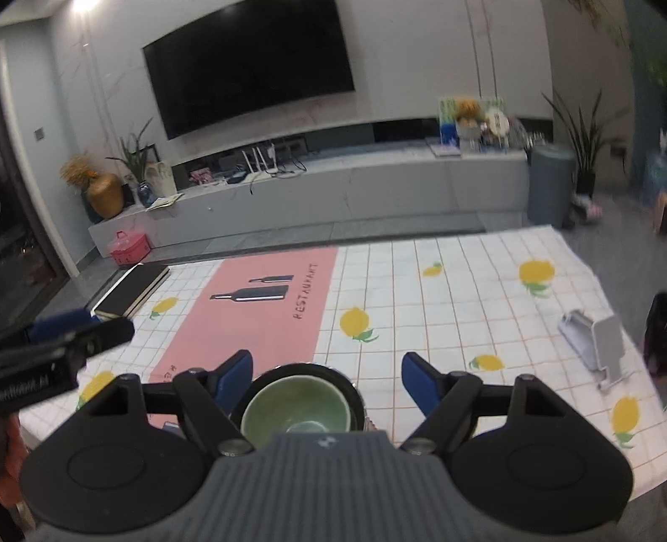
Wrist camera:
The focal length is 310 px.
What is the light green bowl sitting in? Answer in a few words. A darker bowl
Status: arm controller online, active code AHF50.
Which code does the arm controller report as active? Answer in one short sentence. The active code is AHF50.
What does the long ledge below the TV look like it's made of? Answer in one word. Marble
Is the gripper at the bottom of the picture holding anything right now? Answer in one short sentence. No, its jaws are open and it isn't holding anything.
How far does the grey folding stand at [595, 345] lie from the point of view of this shot (meters)? No need to be exact. The grey folding stand at [595, 345] sits 0.31m from the camera.
